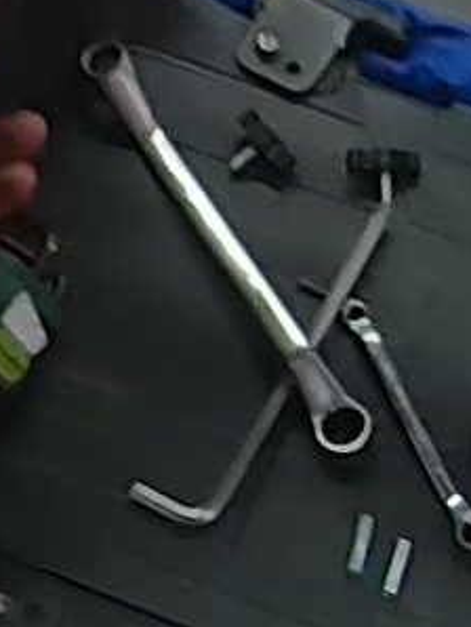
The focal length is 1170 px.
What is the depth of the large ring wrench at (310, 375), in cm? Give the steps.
Edge pixels: (88, 47), (358, 454)
Real size across the line of sight: about 24.9 cm
Size in pixels = sqrt((358 - 88)^2 + (454 - 47)^2) = 488 px
Distance = focal length * real size / size in pixels = 1170 * 24.9 / 488 = 59.7 cm
